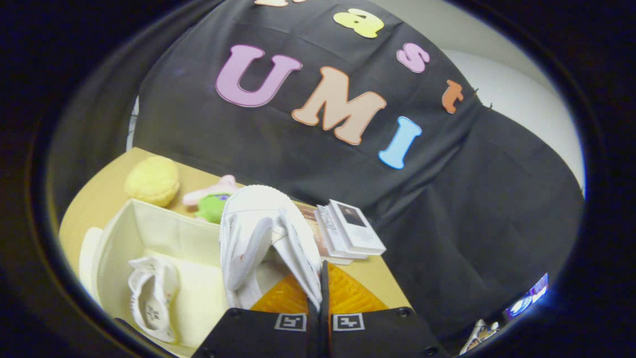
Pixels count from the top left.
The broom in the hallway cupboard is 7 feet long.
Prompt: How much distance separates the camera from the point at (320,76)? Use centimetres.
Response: 65.7 centimeters or so.

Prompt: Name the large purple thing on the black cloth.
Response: A letter U

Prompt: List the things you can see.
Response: A white shoe, a cream bin with a white item inside, a round yellow object, a pink and green object, a white and grey box, a table, a black cloth with colourful letters and a gripper.

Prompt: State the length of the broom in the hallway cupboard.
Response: 7 feet

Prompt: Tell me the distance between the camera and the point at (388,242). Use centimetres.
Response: About 114.1 centimeters.

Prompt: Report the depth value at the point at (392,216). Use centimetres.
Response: I'd estimate 106.6 centimeters.

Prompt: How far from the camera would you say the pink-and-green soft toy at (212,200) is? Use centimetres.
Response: The camera is 39.2 centimeters from the pink-and-green soft toy at (212,200).

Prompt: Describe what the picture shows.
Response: A gripper holds a white shoe over a wooden table with a cream bin and other items on it, in front of a black cloth decorated with colourful letters.

